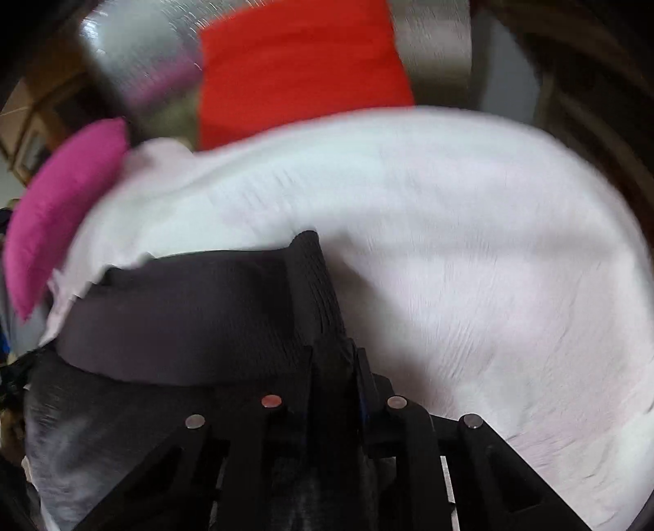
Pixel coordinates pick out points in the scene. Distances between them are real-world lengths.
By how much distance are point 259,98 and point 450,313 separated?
1.369 ft

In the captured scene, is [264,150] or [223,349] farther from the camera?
[264,150]

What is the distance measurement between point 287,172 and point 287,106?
179 millimetres

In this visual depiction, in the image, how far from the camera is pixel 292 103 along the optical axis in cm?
31.6

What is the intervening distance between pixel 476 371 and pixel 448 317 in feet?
0.124

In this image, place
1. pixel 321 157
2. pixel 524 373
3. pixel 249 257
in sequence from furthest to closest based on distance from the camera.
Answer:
pixel 321 157 > pixel 249 257 > pixel 524 373

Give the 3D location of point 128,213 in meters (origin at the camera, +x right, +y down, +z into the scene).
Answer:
(-0.293, -0.106, 0.267)

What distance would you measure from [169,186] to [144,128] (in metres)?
0.593

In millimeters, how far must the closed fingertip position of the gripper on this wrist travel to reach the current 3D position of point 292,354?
25

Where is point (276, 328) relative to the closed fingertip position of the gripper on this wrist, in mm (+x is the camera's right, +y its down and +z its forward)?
(-34, -11, 18)

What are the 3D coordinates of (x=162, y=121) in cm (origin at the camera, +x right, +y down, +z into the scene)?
(-53.2, -52.1, 53.5)

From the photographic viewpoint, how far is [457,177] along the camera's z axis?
198 millimetres

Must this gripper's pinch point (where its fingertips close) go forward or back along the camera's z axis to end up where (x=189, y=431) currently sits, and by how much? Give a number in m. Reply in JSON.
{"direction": "back", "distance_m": 0.072}

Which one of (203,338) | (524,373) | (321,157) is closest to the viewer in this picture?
(524,373)

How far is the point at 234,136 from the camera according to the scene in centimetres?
34.4

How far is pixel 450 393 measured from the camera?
120mm

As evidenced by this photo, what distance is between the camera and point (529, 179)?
181 mm

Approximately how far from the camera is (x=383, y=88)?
0.298 metres

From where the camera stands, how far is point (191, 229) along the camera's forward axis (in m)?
0.246

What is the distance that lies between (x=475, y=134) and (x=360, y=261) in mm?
239

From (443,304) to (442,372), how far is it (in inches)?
1.67

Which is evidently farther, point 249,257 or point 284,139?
point 284,139

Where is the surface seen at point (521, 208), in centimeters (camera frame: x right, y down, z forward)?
(16.9, -6.9, 16.7)

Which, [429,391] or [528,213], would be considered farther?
[528,213]

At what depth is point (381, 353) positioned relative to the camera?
14.1 centimetres

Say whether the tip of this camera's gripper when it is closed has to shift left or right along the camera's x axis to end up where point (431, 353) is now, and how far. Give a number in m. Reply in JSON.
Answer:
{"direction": "right", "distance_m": 0.057}

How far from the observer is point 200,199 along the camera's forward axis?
0.268 metres
